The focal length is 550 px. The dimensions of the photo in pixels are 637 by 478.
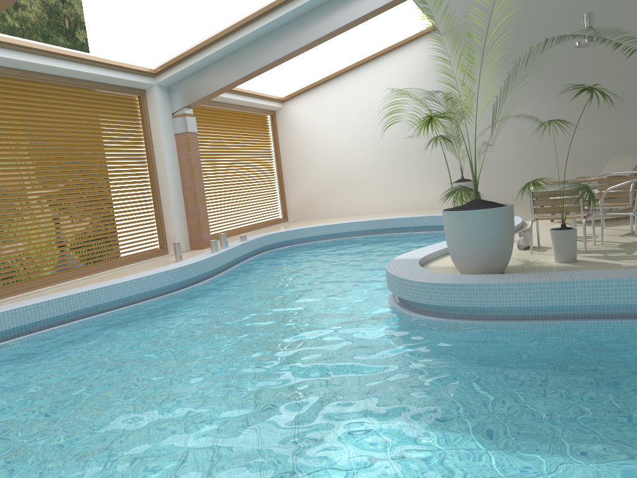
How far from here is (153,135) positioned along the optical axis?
32.8 feet

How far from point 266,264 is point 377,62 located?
22.5 feet

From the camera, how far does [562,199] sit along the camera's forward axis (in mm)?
5910

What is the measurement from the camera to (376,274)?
7273 mm

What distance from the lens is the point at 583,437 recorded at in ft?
8.49

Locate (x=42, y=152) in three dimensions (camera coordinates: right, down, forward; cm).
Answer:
(-408, -127, 816)

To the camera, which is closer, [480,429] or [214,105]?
[480,429]

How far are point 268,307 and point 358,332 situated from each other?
1632 mm

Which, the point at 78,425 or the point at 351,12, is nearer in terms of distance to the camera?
the point at 78,425

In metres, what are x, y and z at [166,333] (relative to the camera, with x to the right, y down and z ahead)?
(-1.49, 0.93, 5.41)

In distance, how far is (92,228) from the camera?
8.85 meters

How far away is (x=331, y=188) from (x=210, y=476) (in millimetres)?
12245

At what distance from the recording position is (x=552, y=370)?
3433 millimetres

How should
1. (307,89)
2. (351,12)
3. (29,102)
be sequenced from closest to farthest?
(29,102) → (351,12) → (307,89)

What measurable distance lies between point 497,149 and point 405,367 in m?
10.3

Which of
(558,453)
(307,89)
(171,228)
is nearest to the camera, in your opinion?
(558,453)

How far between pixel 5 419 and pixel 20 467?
2.81ft

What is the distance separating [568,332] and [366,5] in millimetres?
6402

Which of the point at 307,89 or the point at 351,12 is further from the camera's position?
the point at 307,89

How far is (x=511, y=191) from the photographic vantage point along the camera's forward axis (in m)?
12.9

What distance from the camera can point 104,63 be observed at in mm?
8552

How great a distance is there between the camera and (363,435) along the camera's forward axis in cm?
286

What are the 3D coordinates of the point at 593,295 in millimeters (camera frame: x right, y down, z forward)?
(2131, 441, 4271)
